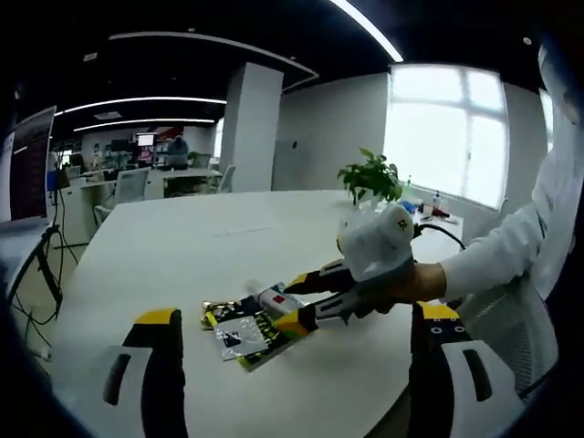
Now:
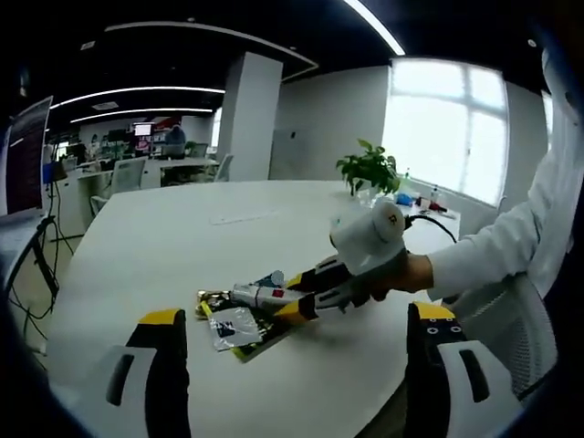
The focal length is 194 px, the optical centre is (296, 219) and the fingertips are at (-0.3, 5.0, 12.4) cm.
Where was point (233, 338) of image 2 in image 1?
[239, 347]
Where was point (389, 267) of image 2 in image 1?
[395, 275]
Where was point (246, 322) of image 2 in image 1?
[252, 331]
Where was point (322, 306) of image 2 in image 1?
[324, 316]
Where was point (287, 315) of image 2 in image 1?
[287, 325]
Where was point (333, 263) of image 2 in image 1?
[338, 267]
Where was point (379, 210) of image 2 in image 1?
[387, 214]
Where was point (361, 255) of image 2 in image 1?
[367, 260]
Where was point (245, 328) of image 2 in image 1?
[250, 338]
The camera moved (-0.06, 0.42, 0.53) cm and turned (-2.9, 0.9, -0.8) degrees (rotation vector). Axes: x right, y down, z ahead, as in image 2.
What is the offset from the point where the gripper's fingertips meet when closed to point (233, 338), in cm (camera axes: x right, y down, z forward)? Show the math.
Same point in image 1: (239, 347)
Lens distortion: too large to triangulate
Depth by eye ≈ 20.9 cm
Right of the camera ≈ -8.3 cm
Down from the camera ≈ 15.5 cm
Offset = (right, down, depth) - fingertips = (-8.3, 15.5, 20.9) - (-0.3, 5.0, 12.4) = (-8.0, 10.5, 8.5) cm
Would closing now pinch that exact spot? no
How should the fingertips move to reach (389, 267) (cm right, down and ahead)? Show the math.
Same point in image 1: (395, 275)
Lens distortion: too large to triangulate
Depth by eye ≈ 19.0 cm
Right of the camera ≈ 10.1 cm
Down from the camera ≈ 5.3 cm
Offset = (right, down, depth) - fingertips = (10.1, 5.3, 19.0) - (-0.3, 5.0, 12.4) = (10.4, 0.3, 6.6) cm
Would closing now pinch that exact spot? no
